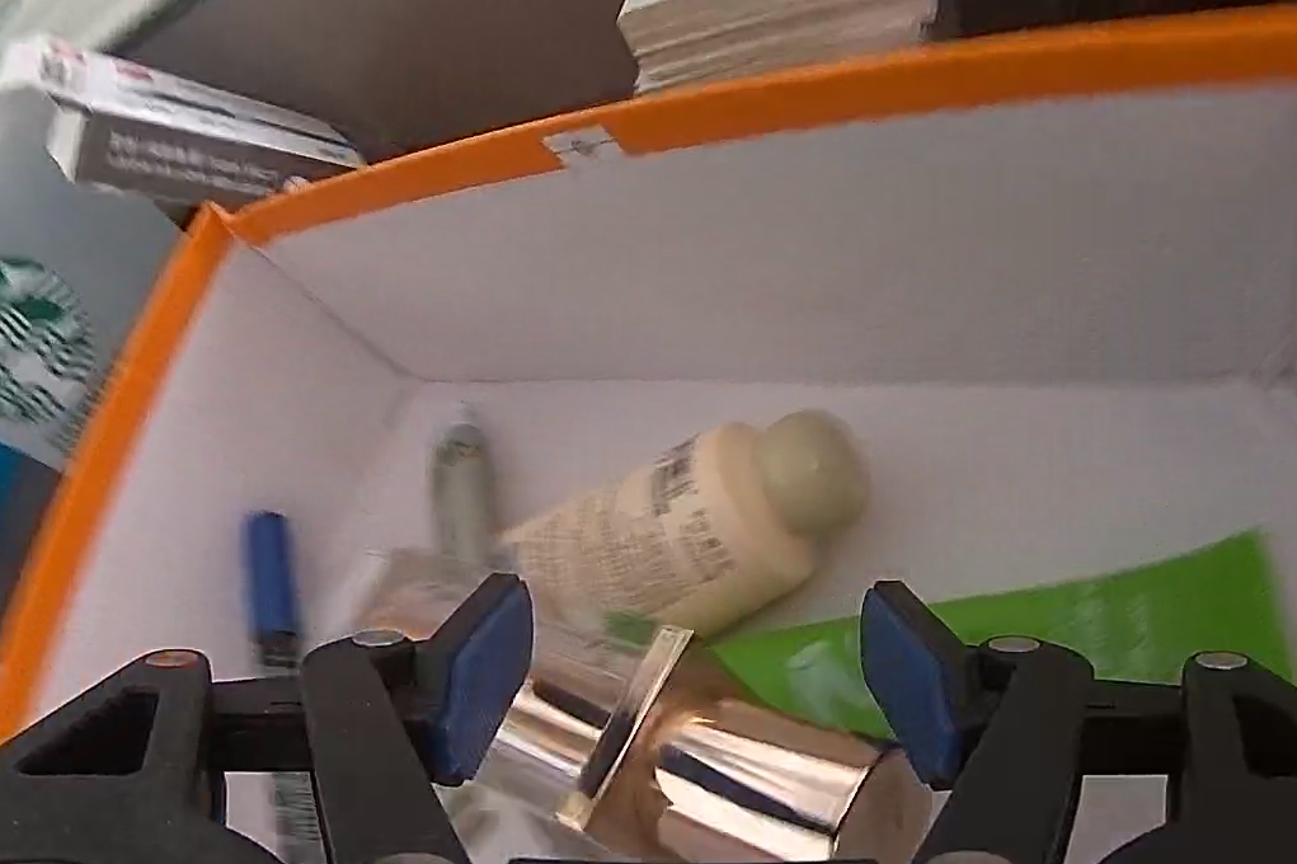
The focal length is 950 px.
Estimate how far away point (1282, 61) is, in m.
0.109
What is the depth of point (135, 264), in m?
0.323
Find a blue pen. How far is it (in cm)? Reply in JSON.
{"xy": [267, 538], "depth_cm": 26.2}
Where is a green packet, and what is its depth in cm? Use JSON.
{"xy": [1150, 618], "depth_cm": 16.4}
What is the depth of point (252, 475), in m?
0.266
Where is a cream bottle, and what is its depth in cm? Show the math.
Location: (733, 515)
Edges: (662, 458), (740, 619)
Size in the image = √((740 − 662)² + (619 − 458)²) = 179 px
Physical size ≈ 3.9 cm
Depth = focal length × physical size / size in the image = 950 × 3.9 / 179 = 20.7 cm
